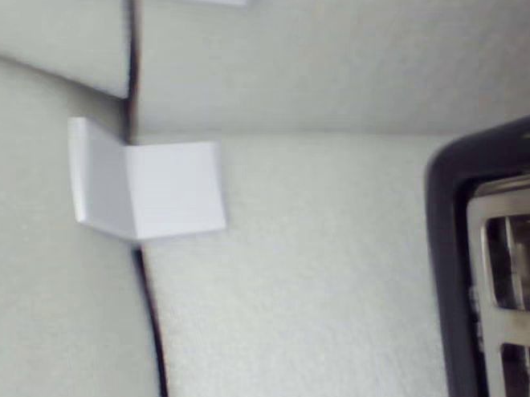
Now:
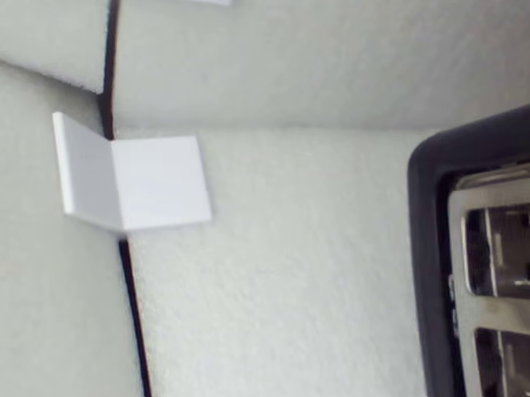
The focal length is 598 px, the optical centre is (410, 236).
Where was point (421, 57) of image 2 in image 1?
[443, 59]
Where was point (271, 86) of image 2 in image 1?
[289, 90]
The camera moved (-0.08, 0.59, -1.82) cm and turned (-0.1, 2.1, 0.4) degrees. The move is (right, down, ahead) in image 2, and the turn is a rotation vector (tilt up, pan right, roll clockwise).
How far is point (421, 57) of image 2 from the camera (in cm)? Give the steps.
Match in image 1: (443, 59)
Lens distortion: small
Without the rotation = (443, 59) rotated by (0.1, -2.1, -0.4) degrees = (420, 58)
Shift in x = 420 - 421 = -1 px, too small to triangulate
Estimated depth ~ 46.1 cm
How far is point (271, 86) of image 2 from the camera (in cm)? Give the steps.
Match in image 1: (289, 90)
Lens distortion: small
Without the rotation = (289, 90) rotated by (0.1, -2.1, -0.4) degrees = (265, 89)
Shift in x = 265 - 271 = -6 px, too small to triangulate
Estimated depth ~ 44.8 cm
